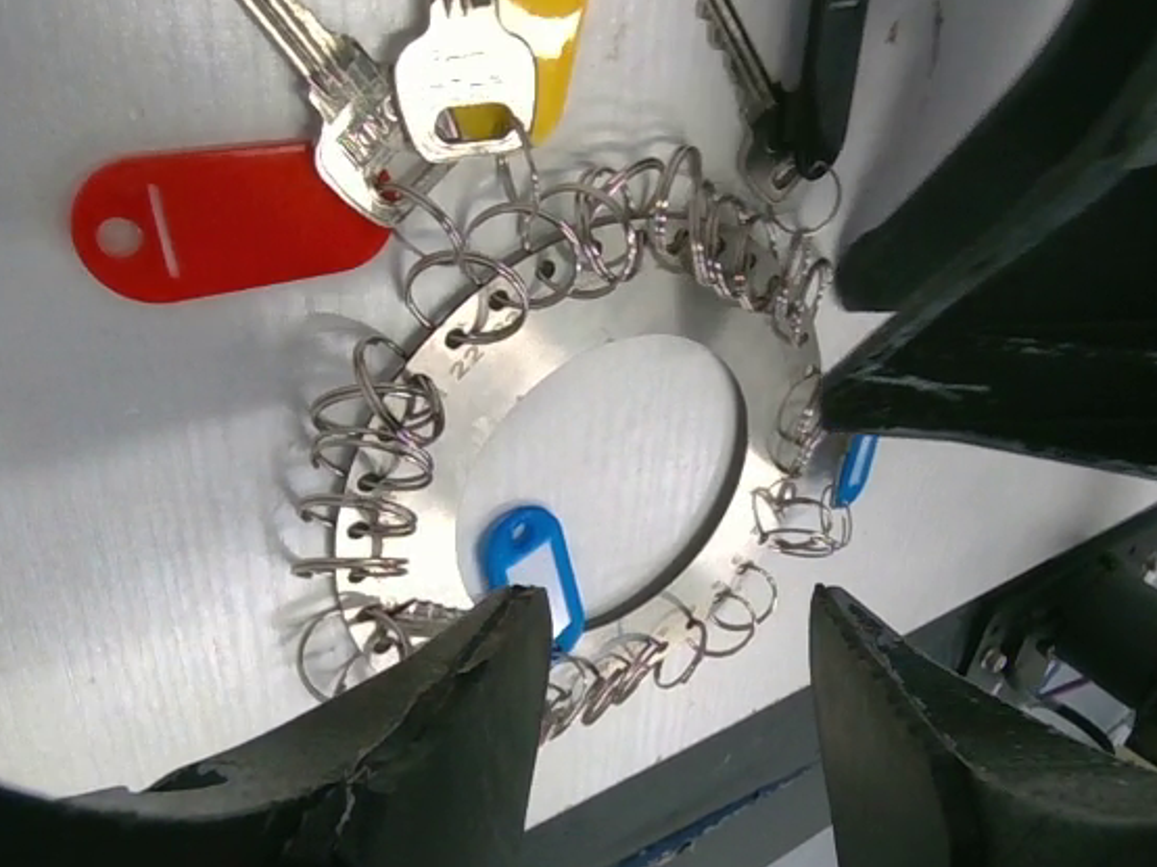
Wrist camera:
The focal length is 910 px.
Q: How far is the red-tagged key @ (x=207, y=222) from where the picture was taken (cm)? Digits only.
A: 13.5
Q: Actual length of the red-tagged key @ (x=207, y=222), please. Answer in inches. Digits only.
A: 1.5
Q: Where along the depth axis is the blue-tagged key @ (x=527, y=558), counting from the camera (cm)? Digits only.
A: 21.4
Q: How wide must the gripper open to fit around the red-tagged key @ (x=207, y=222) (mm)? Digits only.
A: 21
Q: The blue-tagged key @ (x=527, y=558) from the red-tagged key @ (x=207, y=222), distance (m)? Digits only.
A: 0.103
